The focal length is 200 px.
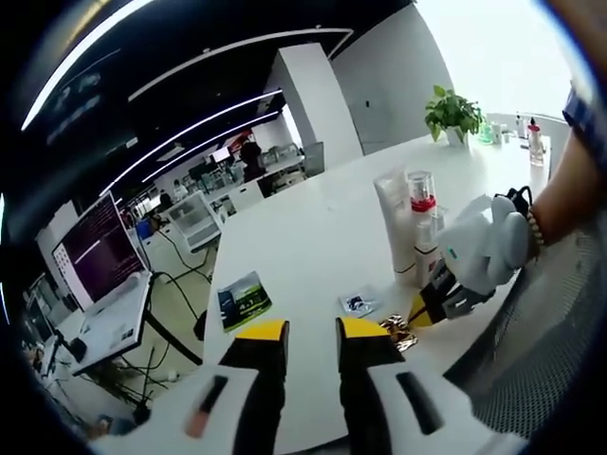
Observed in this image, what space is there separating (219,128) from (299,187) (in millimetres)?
5181

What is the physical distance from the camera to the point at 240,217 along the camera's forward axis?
104.3 centimetres

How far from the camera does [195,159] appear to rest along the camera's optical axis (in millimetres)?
4901

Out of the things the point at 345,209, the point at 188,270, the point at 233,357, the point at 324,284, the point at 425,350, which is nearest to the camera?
the point at 233,357

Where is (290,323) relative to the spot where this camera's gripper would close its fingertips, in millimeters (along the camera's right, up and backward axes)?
(-26, -116, -195)

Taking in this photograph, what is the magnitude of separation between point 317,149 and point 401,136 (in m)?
1.640

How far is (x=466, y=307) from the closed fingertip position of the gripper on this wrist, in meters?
0.178

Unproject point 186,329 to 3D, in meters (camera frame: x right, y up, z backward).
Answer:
(-1.159, -0.976, -1.483)

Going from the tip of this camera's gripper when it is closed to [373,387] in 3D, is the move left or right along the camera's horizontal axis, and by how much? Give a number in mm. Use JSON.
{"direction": "right", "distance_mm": 26}

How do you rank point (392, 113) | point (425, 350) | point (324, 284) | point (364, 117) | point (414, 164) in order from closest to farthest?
point (425, 350) < point (324, 284) < point (414, 164) < point (392, 113) < point (364, 117)

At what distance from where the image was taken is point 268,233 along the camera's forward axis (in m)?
0.702

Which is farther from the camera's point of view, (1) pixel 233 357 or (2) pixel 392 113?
(2) pixel 392 113

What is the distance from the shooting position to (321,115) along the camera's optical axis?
2.670 meters

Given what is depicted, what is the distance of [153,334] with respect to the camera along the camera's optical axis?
1.465 m

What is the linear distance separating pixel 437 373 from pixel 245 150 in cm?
443.5

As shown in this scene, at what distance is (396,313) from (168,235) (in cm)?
272.5

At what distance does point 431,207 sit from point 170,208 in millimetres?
2071

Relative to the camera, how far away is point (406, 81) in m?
2.063

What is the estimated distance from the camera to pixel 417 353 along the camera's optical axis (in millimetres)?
191

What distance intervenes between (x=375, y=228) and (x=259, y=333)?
1.445 feet

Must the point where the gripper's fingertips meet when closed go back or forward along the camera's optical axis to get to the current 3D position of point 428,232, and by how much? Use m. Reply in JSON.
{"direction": "forward", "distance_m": 0.099}

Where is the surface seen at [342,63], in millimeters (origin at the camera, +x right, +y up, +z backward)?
(723, 3313, -2996)

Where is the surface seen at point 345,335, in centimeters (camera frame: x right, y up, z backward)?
(2.0, -5.5, -9.1)

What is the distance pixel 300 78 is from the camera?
2.392 m

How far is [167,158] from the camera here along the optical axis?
14.927 feet

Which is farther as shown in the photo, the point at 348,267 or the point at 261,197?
the point at 261,197

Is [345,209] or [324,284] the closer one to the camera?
[324,284]
